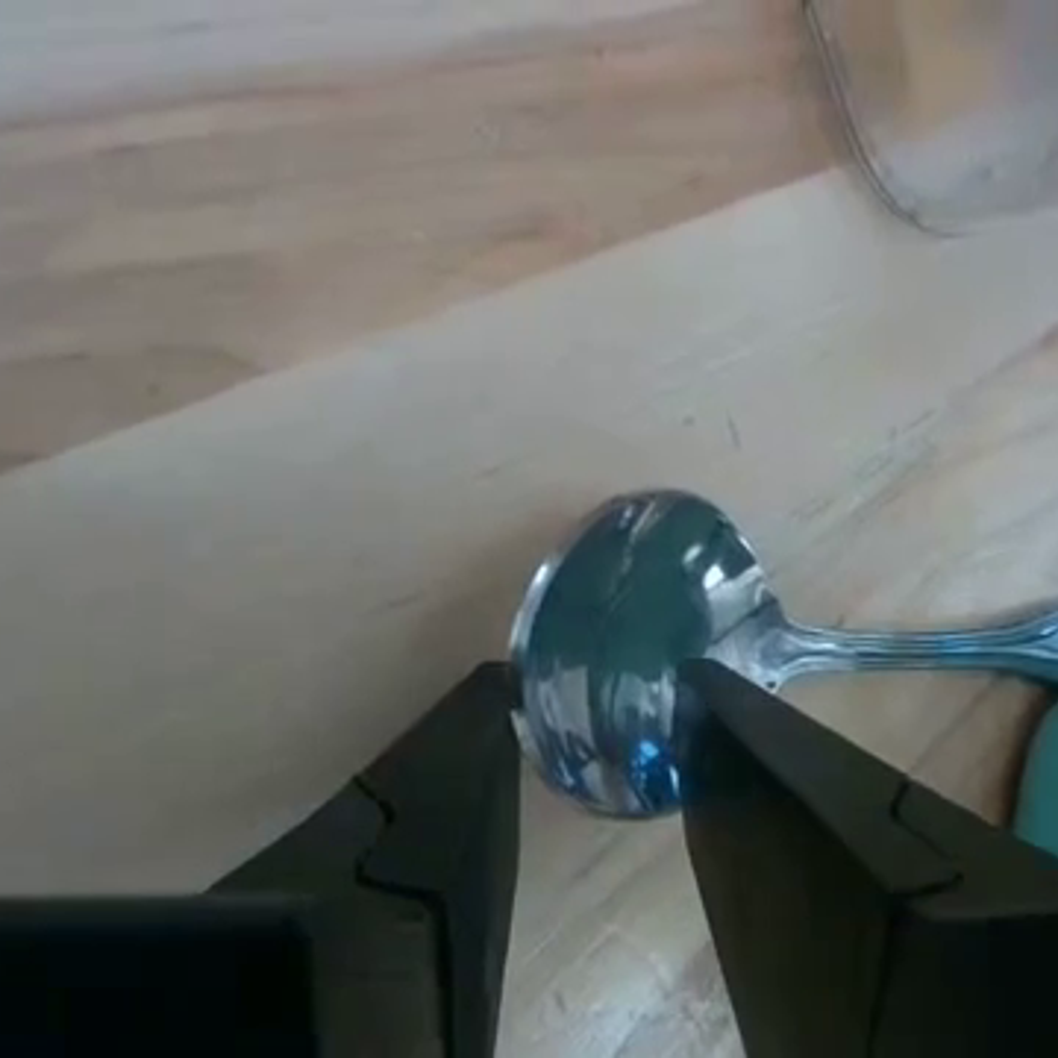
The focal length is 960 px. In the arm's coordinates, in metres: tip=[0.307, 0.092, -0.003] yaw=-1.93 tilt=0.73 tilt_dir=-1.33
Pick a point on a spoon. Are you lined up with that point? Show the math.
Spoon: at (642, 662)
Going straight down, the gripper lands at: (589, 700)
Offset right in the image ≈ 0.008 m
Offset up in the image ≈ 0.004 m
Image right, in the arm's axes = (cos(yaw), sin(yaw)) = (cos(-1.93), sin(-1.93)) = (-0.352, -0.936)
Image up, in the arm's axes = (-sin(yaw), cos(yaw)) = (0.936, -0.352)
Move = offset right * image right + offset up * image up = 0.008 * (-0.352, -0.936) + 0.004 * (0.936, -0.352) = (0.001, -0.009) m
Target = tip + move = (0.307, 0.092) + (0.001, -0.009) = (0.308, 0.083) m
Distance to move = sqrt(0.001^2 + (-0.009)^2) = 0.009 m
Lined up (within 0.02 m)? 0.009 < 0.02, so yes
